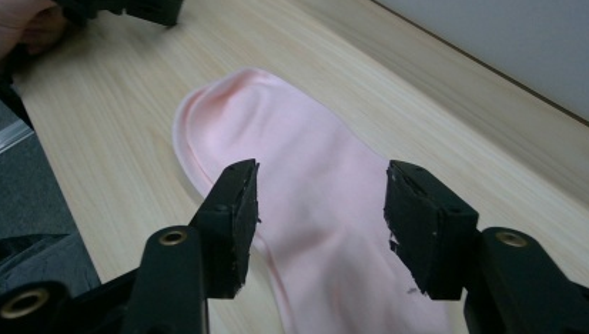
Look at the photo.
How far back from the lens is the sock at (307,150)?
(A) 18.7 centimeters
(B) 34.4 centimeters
(A) 18.7 centimeters
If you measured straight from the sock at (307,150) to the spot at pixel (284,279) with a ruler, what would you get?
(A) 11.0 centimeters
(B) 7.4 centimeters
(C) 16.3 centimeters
(B) 7.4 centimeters
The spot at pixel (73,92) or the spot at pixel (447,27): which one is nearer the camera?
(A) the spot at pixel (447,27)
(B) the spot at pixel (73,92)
(A) the spot at pixel (447,27)
